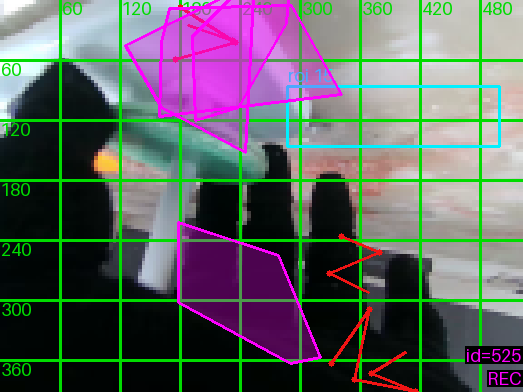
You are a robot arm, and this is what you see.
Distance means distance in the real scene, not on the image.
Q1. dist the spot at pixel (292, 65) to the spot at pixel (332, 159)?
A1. roughly 0.093m

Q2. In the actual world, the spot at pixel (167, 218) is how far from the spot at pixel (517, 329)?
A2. roughly 0.511m

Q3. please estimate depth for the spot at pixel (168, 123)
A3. roughly 0.084m

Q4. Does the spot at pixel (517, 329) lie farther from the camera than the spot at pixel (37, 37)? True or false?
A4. true

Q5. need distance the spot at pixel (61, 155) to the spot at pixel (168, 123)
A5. roughly 0.029m

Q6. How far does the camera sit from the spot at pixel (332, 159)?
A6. roughly 0.186m

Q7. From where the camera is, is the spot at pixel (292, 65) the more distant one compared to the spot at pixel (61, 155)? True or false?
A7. true

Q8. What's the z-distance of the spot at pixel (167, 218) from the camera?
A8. roughly 0.100m

